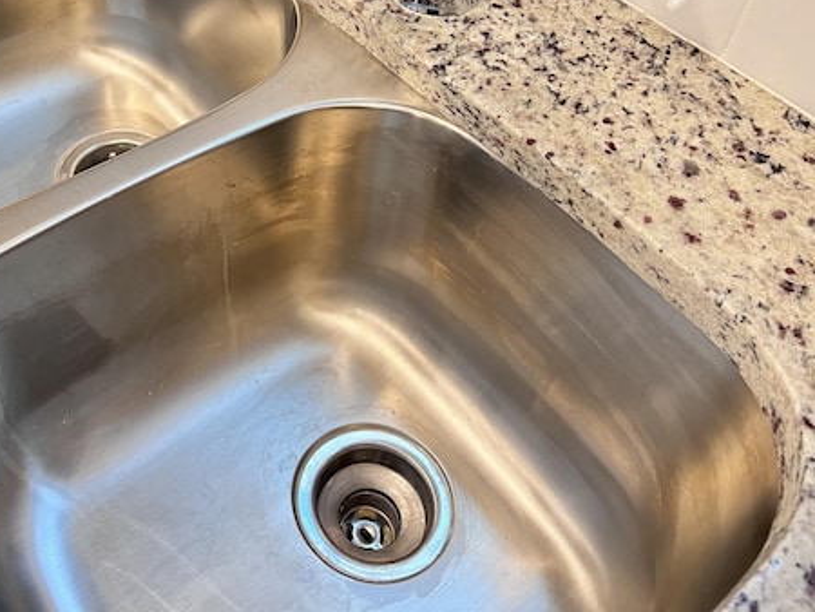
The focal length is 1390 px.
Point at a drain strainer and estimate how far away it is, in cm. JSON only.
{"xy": [373, 504], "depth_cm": 92.1}
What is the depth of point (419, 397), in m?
0.943
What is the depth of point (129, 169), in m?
0.866
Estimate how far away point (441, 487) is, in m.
0.908
